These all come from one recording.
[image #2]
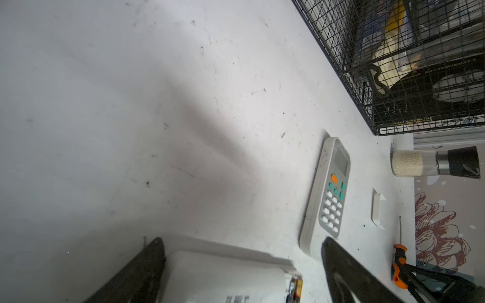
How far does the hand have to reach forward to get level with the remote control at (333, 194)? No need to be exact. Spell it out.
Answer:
nine centimetres
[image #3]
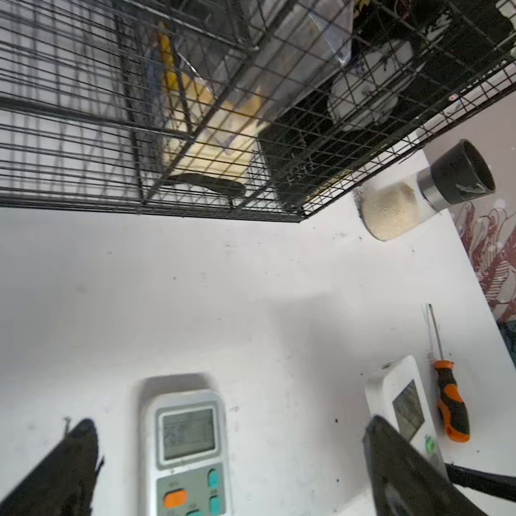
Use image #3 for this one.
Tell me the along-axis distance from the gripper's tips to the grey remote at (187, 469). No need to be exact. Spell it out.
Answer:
six centimetres
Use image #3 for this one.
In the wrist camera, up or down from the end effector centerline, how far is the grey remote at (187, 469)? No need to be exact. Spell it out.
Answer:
eleven centimetres down
